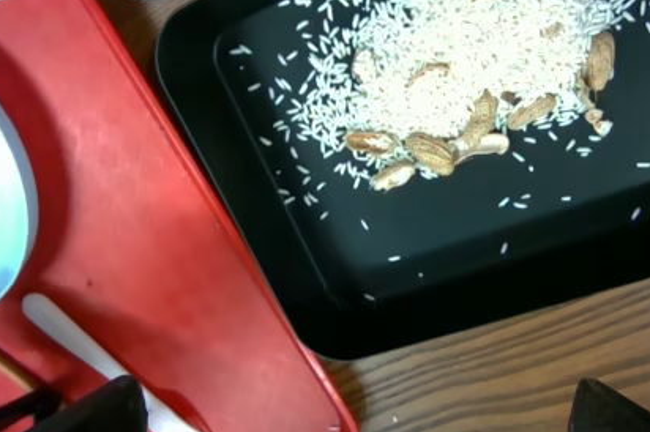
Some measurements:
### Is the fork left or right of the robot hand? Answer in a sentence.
Horizontally, the fork is offset from the gripper to the left.

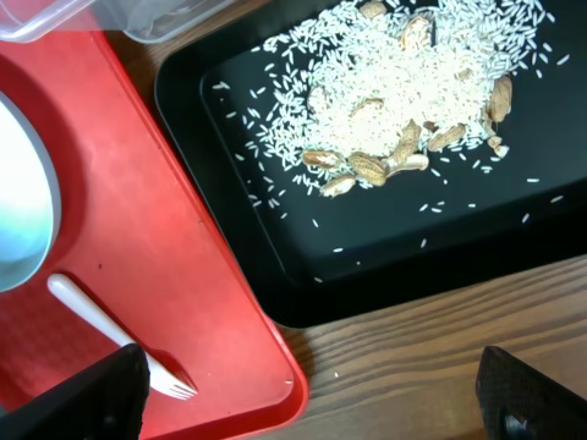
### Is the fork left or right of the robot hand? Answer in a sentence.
Horizontally, the fork is offset from the gripper to the left.

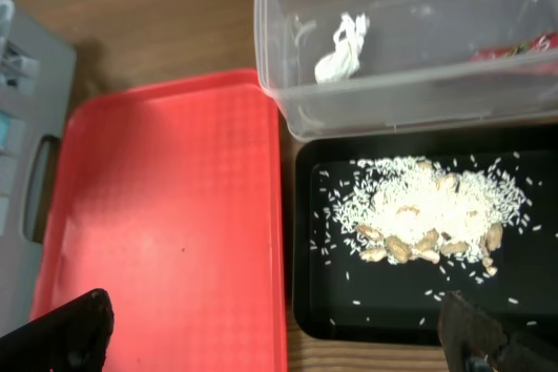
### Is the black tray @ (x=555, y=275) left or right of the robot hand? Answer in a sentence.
Horizontally, the black tray @ (x=555, y=275) is offset from the gripper to the right.

